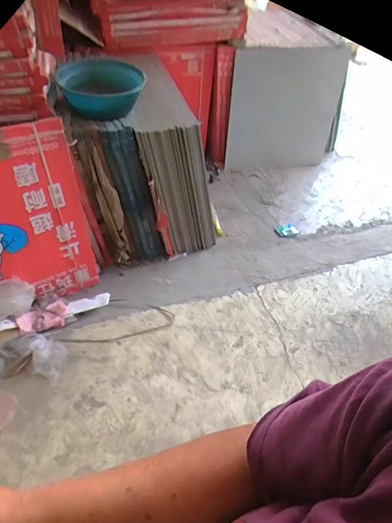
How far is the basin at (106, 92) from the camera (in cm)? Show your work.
Edges: (56, 83), (146, 83)
True size ≈ 39.1 cm
Size in the image = 146 - 56 = 90 px
Focal length ≈ 370 px
Depth = focal length * true size / size in the image = 370 * 39.1 / 90 = 160.7 cm
